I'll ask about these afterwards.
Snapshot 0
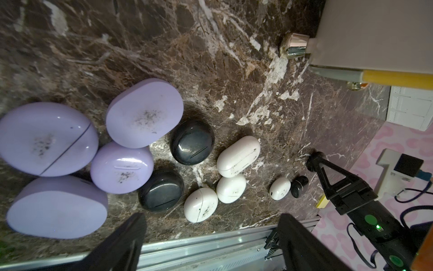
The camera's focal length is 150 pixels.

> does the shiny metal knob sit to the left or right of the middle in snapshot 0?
Right
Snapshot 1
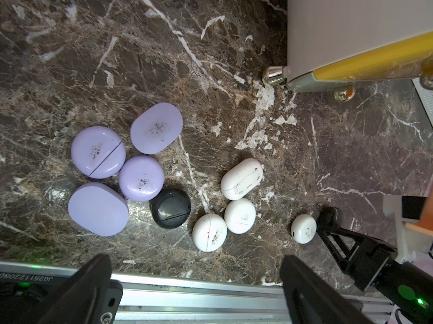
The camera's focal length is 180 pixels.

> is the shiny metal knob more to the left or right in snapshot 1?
Right
